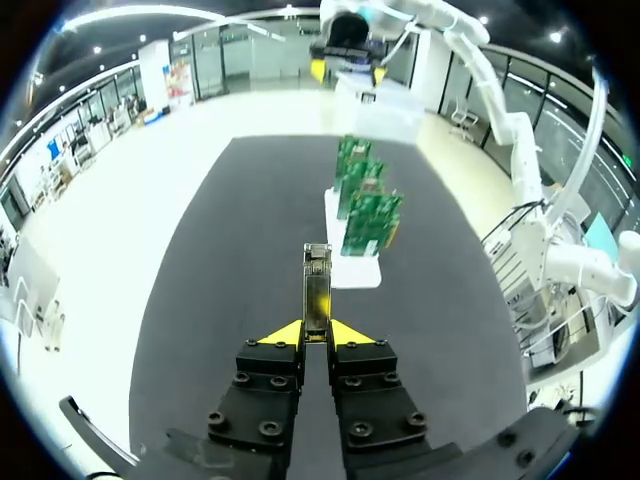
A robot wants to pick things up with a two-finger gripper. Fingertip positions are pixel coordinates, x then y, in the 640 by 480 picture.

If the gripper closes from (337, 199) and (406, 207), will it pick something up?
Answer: Yes

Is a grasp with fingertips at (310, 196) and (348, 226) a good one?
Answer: No

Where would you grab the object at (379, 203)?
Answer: [[338, 208], [403, 205]]

